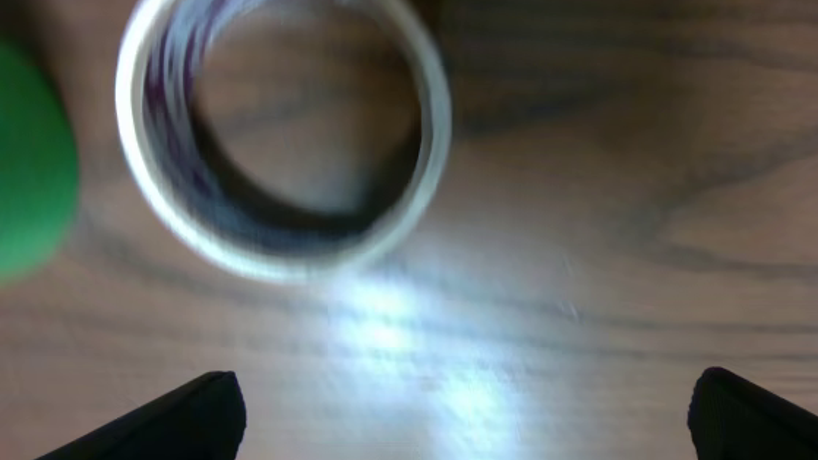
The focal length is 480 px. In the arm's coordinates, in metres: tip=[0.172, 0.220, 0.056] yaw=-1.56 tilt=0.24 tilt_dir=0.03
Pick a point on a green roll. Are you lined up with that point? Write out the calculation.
Green roll: pixel (37, 139)
Where the gripper would land: (466, 296)
Error right in the picture ~ -0.126 m
Error up in the picture ~ 0.053 m
Picture right, in the arm's axes = (cos(yaw), sin(yaw)) = (cos(-1.56), sin(-1.56)) = (0.011, -1.000)
Picture up, in the arm's axes = (-sin(yaw), cos(yaw)) = (1.000, 0.011)
Move = error right * picture right + error up * picture up = -0.126 * (0.011, -1.000) + 0.053 * (1.000, 0.011) = (0.052, 0.127) m
Goal = tip + move = (0.172, 0.220) + (0.052, 0.127) = (0.224, 0.347) m
Distance to move = sqrt(0.052**2 + 0.127**2) = 0.137 m
Lined up (within 0.02 m)? 0.137 >= 0.02, so no
